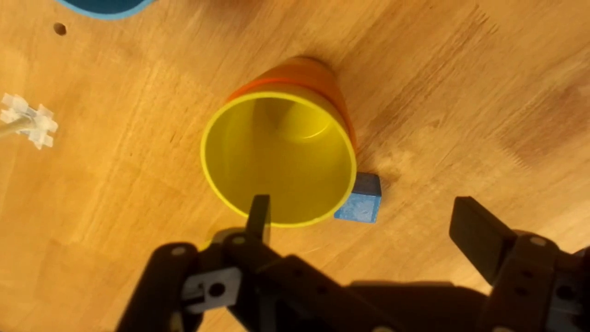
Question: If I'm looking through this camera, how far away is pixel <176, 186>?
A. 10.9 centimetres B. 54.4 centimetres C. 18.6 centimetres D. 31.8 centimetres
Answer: D.

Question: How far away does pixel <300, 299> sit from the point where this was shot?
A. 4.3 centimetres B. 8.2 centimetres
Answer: B.

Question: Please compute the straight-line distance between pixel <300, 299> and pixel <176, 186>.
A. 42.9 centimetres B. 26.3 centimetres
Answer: B.

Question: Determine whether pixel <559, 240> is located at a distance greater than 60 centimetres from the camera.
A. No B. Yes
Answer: A.

